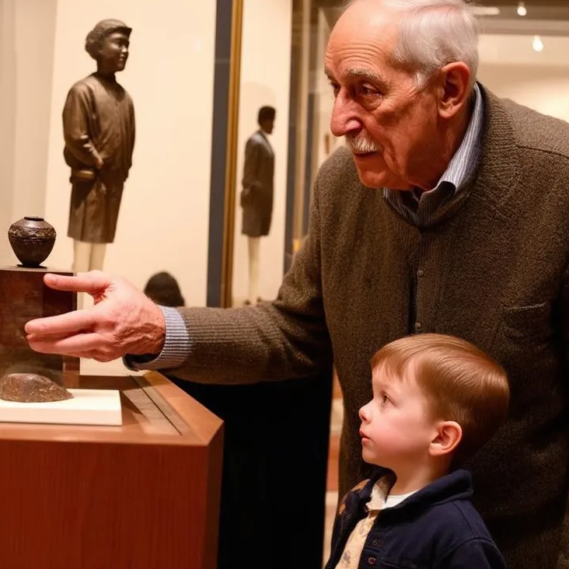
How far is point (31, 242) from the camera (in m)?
1.49
